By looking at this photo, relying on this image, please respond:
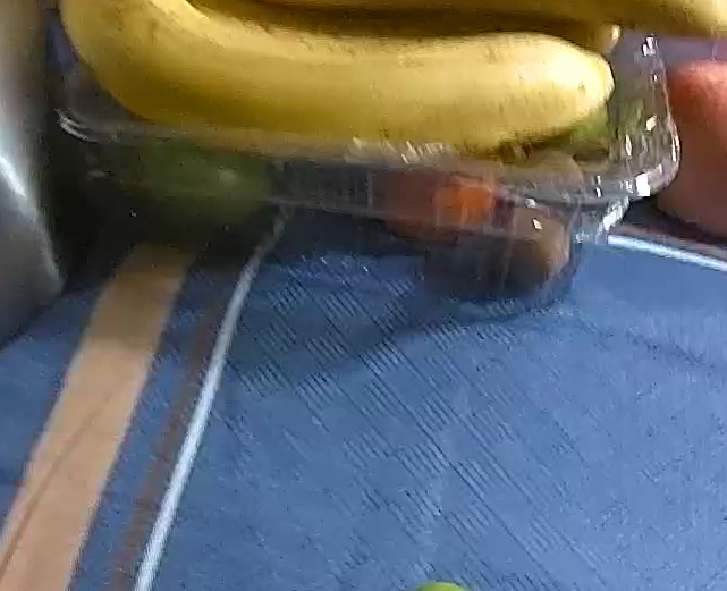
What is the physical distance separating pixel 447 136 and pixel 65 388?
0.13m

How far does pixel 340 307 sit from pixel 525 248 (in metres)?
0.06

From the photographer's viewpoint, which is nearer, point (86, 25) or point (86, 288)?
point (86, 25)

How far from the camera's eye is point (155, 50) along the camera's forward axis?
0.19 metres

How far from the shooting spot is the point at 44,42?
0.647ft

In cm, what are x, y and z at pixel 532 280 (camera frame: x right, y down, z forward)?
(5.4, -0.6, 21.9)

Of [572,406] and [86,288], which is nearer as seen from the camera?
[572,406]

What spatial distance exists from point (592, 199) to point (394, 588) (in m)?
0.11

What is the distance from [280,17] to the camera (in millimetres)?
219

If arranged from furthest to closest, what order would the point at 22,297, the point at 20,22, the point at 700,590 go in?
the point at 22,297, the point at 20,22, the point at 700,590

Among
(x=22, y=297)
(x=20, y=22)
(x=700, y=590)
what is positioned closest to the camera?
(x=700, y=590)

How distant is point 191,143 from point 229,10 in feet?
0.19

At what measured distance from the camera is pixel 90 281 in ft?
0.73

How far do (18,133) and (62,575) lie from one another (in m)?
0.13

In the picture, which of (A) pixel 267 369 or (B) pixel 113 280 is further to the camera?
(B) pixel 113 280

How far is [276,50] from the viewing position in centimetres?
19.0

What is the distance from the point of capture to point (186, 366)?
0.20 metres

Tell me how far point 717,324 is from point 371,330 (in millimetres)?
119

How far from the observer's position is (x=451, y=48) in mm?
193

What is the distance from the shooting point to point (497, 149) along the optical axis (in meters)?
0.19

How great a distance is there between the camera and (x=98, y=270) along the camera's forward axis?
227mm

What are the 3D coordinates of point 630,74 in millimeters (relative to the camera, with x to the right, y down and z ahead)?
(88, -80, 221)

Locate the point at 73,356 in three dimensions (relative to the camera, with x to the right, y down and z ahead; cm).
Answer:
(-9.0, 1.5, 20.4)
